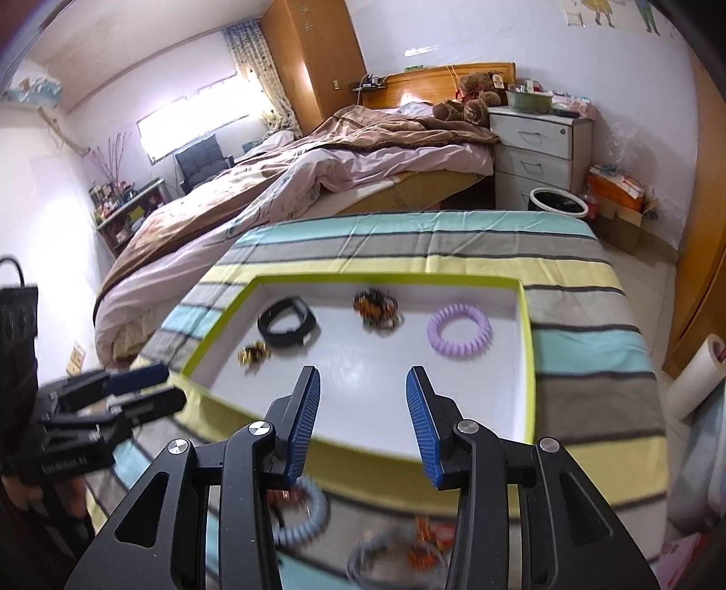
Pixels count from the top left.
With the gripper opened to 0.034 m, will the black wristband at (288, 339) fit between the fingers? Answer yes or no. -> no
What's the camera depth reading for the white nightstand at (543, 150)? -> 0.818 m
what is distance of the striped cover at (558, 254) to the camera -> 0.257 m
